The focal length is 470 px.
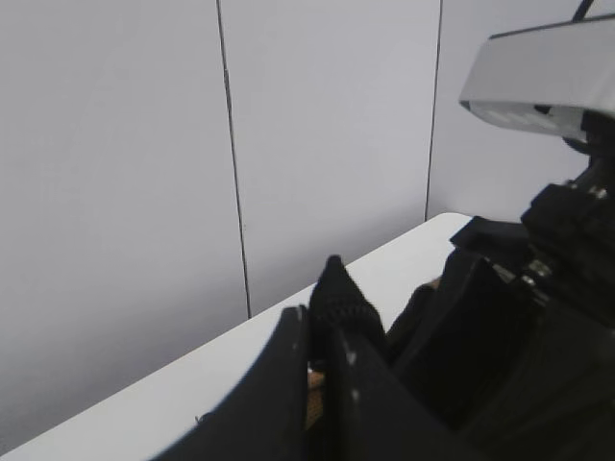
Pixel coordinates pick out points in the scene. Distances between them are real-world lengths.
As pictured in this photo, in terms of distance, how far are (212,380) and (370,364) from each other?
42.2cm

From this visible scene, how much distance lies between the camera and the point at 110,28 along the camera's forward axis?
0.447 metres

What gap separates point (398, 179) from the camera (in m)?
0.839

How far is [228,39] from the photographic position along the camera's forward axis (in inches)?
20.95

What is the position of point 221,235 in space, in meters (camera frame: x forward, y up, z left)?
(0.610, -0.024, 0.115)

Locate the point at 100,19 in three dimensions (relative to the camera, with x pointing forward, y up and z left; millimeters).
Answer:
(438, 182, 193)

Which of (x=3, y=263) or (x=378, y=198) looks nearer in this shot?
(x=3, y=263)

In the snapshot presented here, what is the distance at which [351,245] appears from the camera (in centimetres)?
80.4

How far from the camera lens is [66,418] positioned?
0.530 m

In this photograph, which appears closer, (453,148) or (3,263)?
(3,263)

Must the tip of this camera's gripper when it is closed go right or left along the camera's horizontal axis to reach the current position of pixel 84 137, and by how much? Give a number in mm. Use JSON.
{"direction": "left", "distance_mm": 222}

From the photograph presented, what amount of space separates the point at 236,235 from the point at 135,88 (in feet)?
0.746

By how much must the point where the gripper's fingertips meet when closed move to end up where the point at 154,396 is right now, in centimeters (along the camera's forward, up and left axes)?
(33.5, -13.9, 15.1)

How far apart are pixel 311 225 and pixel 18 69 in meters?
0.426

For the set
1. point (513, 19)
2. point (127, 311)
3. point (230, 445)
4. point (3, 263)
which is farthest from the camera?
point (513, 19)

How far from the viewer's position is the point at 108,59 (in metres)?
0.454

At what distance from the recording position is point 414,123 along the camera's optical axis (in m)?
0.822

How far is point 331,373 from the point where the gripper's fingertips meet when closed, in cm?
2.7

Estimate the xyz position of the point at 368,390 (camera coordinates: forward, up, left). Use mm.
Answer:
(80, -29, -10)

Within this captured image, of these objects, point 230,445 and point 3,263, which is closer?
point 230,445

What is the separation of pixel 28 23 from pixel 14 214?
16.9 centimetres

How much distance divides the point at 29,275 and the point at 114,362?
15.4 centimetres

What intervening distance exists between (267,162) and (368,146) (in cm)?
20.3

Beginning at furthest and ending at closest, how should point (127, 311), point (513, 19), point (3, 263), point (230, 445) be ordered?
point (513, 19)
point (127, 311)
point (3, 263)
point (230, 445)

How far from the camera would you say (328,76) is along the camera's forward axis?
2.140 ft

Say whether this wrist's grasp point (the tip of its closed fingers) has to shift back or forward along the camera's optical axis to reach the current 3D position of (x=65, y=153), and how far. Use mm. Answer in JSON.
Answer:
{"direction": "forward", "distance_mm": 335}

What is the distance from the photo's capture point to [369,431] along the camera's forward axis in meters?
0.068
